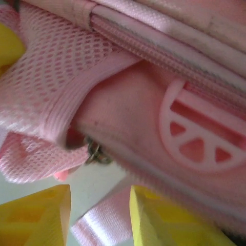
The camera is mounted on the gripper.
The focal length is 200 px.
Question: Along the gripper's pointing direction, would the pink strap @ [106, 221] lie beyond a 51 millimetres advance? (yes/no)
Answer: no

